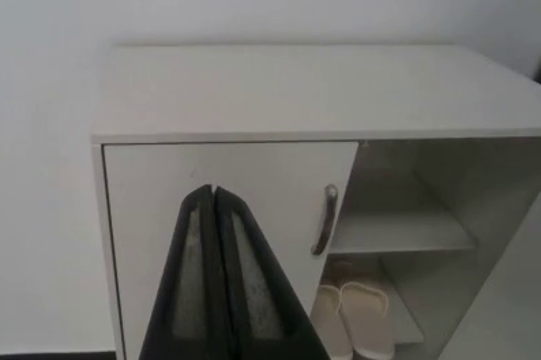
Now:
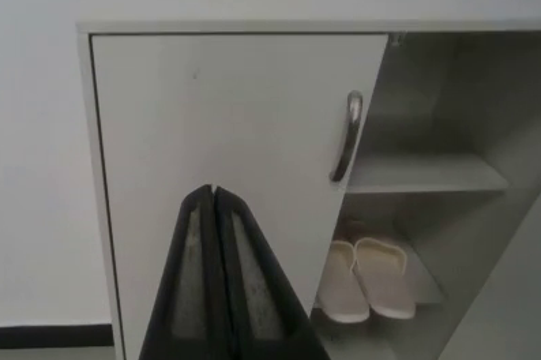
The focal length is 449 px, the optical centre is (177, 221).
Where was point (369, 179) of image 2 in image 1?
[351, 238]
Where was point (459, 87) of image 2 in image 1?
[436, 148]
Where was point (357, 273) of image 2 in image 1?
[343, 314]
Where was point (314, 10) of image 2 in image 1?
[295, 118]
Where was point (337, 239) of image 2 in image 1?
[324, 284]
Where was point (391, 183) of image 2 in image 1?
[370, 242]
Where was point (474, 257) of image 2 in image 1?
[448, 304]
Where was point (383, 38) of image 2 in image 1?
[355, 144]
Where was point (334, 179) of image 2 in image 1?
[315, 252]
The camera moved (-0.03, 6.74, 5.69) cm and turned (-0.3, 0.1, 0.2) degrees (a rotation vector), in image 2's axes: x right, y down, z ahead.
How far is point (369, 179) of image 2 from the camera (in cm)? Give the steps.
Match in image 1: (351, 238)
Lens distortion: small
Corrected for the turn = (351, 238) rotated by (0.3, -0.1, -0.2) degrees = (350, 235)
Parallax in y = 235 − 179 = 56 px
Pixels from centre = 235 − 221 = 14 px
Depth = (focal length × move down − pixels from centre × move ahead) / parallax = (449 × 6.74 − 14 × 5.69) / 56 = (3026.26 − 79.66) / 56 = 2946.6 / 56 = 52.6 cm
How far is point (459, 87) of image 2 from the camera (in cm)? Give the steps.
Match in image 1: (436, 148)
Lens distortion: small
Corrected for the turn = (436, 148) rotated by (0.3, -0.1, -0.2) degrees = (435, 145)
Parallax in y = 145 − 87 = 58 px
Pixels from centre = 145 − 221 = -76 px
Depth = (focal length × move down − pixels from centre × move ahead) / parallax = (449 × 6.74 − (-76) × 5.69) / 58 = (3026.26 − (-432.44)) / 58 = 3458.7 / 58 = 59.6 cm
